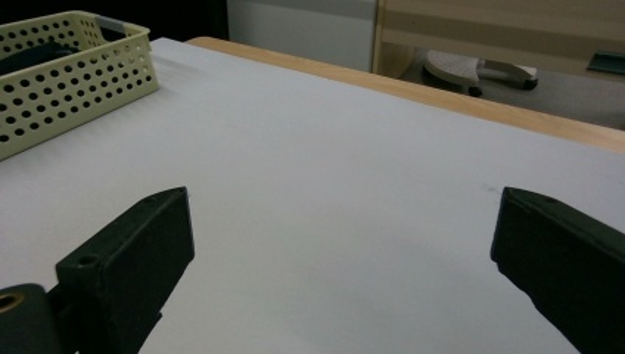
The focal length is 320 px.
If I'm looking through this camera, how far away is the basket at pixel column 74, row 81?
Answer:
The basket at pixel column 74, row 81 sits about 15.0 in away.
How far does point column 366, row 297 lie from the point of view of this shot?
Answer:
About 8.6 in from the camera.
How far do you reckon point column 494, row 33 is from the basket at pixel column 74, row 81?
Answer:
Straight line: 53.1 in.
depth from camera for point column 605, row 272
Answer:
Approximately 2.5 in.
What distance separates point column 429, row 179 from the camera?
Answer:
12.1 in.
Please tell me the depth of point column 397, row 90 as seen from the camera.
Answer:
Point column 397, row 90 sits about 19.4 in away.
